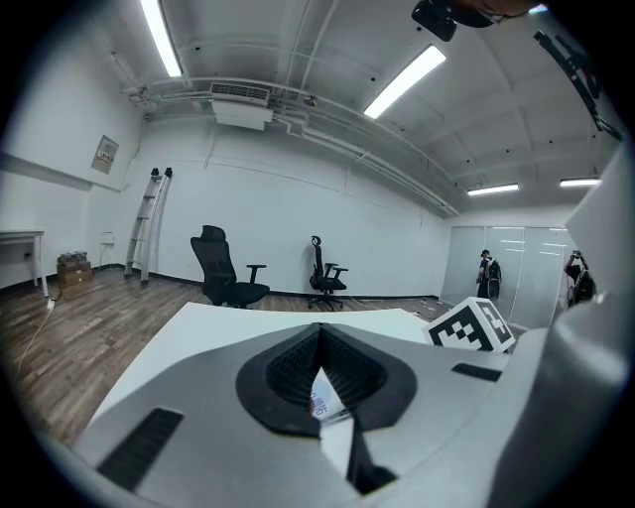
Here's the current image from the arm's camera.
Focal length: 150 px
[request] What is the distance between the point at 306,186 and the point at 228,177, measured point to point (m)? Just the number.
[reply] 1.33
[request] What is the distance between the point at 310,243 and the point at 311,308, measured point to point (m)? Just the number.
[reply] 1.10
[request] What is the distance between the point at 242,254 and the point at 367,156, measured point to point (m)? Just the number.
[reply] 2.69
